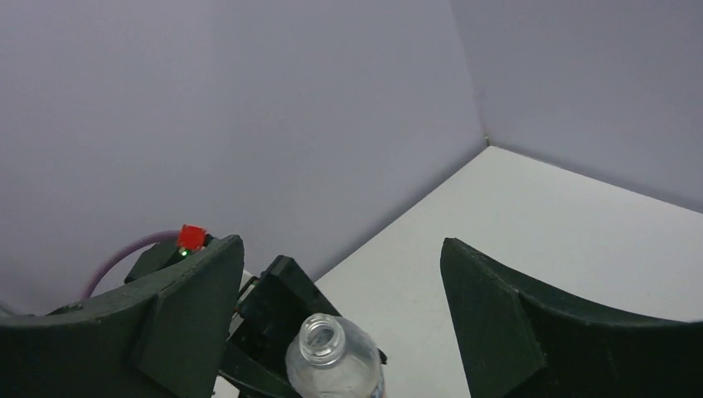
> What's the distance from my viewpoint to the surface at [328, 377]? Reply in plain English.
Its depth is about 24.6 cm.
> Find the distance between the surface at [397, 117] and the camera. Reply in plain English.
82.3 cm, roughly.
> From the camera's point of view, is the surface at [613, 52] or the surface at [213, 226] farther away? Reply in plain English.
The surface at [213, 226].
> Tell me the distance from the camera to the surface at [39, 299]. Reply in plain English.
Looks like 61.9 cm.
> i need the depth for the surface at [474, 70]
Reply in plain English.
Roughly 85.1 cm.
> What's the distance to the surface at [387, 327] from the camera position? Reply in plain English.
The depth is 69.4 cm.
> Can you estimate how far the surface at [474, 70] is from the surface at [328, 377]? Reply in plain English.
That's roughly 80.4 cm.
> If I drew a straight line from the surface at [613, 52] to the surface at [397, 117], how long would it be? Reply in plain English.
40.5 cm or so.
